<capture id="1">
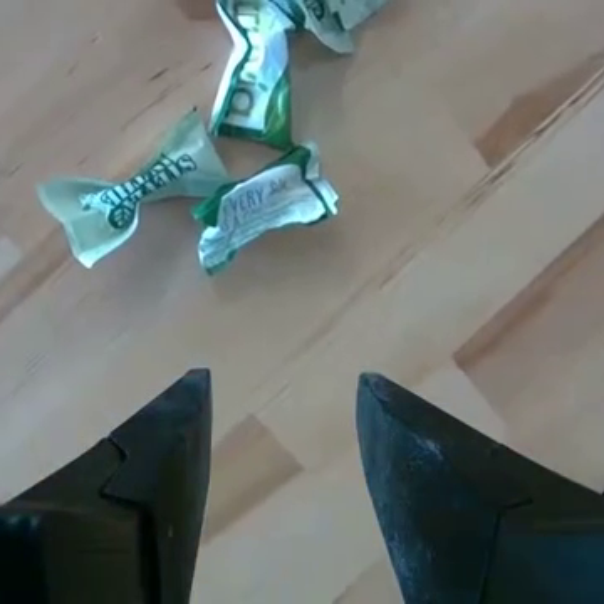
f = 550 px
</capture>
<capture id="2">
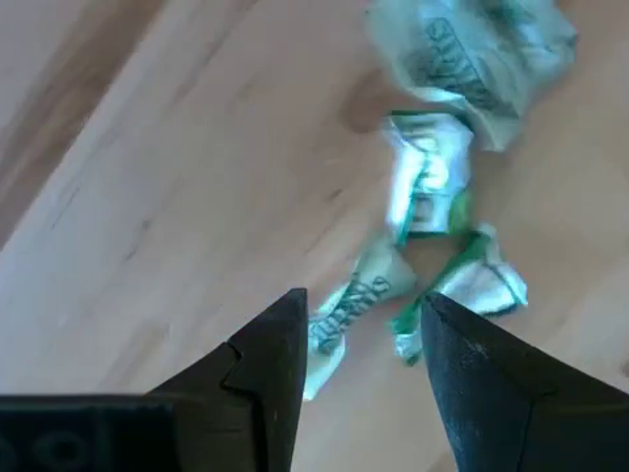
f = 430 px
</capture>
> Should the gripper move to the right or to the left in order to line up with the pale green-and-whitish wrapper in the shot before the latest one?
left
